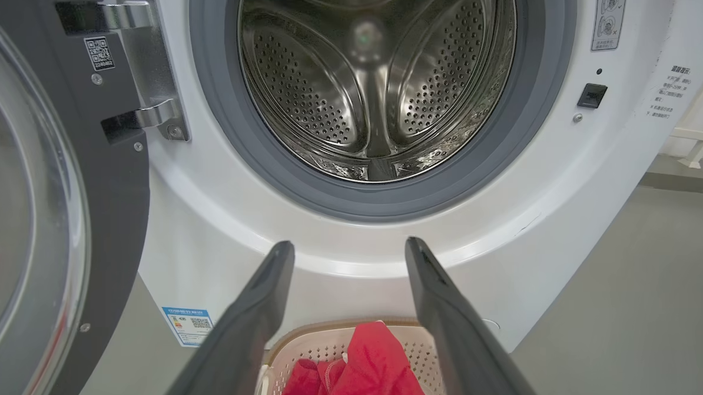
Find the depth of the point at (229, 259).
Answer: about 0.350 m
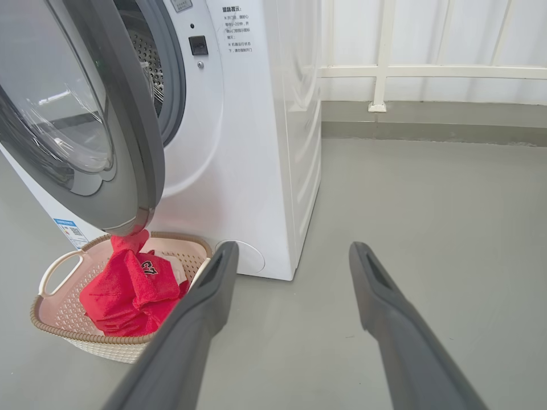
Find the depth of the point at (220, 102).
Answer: about 0.375 m
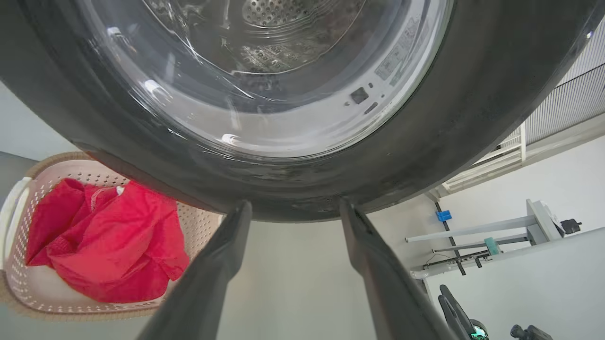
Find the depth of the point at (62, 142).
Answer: about 0.334 m
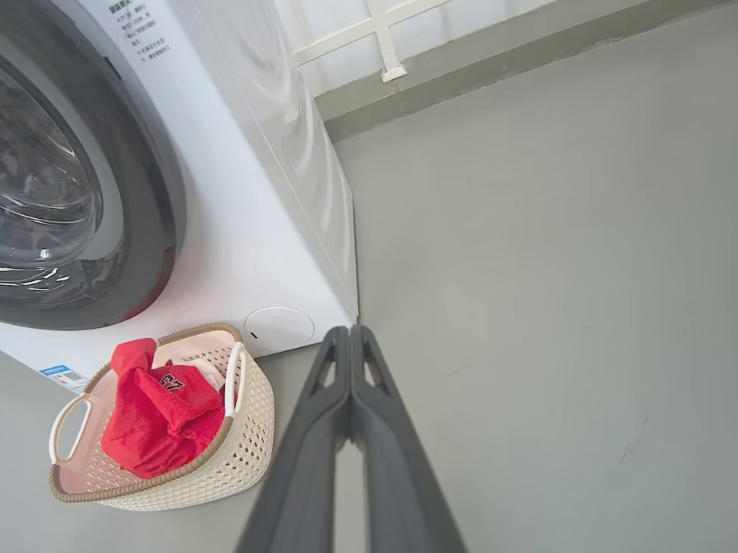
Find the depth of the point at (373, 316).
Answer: about 0.589 m
